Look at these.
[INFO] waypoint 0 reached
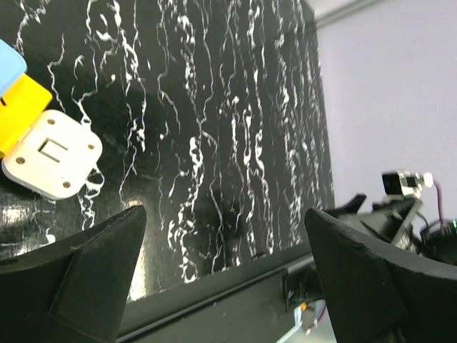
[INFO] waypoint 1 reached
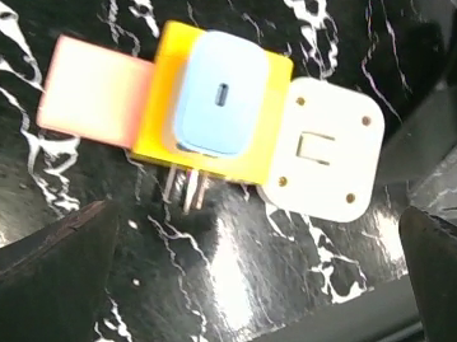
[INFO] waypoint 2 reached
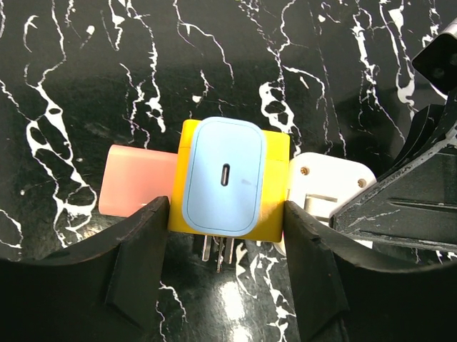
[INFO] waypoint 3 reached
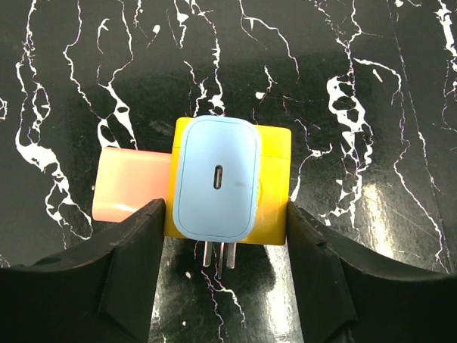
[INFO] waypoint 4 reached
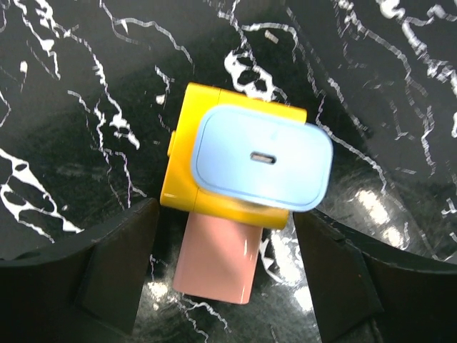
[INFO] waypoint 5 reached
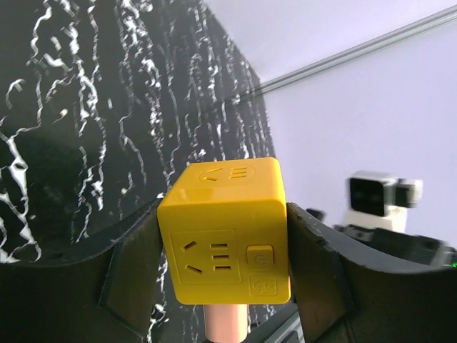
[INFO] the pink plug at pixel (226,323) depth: 15.6cm
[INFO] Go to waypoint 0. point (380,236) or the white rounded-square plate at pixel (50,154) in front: The white rounded-square plate at pixel (50,154)
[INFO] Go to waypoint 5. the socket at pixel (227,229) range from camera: 12.1cm
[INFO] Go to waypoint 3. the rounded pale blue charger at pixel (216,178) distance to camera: 12.3cm
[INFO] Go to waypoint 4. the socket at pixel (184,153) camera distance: 12.5cm
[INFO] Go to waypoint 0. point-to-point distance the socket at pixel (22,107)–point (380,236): 43.7cm
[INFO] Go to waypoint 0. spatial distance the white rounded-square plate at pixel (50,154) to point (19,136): 2.7cm
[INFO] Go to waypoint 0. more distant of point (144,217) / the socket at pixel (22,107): The socket at pixel (22,107)
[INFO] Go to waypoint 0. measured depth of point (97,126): 30.2cm
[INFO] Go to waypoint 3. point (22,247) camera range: 18.9cm
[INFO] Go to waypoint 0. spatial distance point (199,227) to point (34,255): 33.3cm
